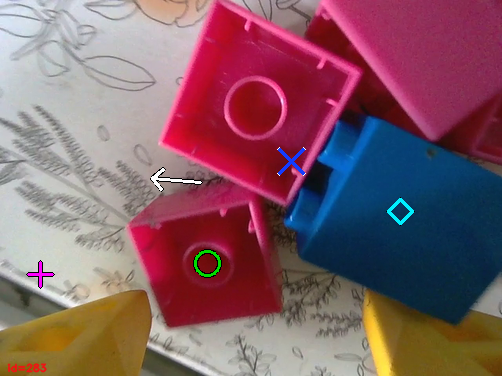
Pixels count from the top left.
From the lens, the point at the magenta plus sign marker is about 10.7 cm away.
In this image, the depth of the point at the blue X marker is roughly 7.3 cm.
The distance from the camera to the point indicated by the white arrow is 9.3 cm.
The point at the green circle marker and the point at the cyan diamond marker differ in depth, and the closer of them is the point at the cyan diamond marker.
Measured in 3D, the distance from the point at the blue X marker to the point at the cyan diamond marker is 2.6 cm.
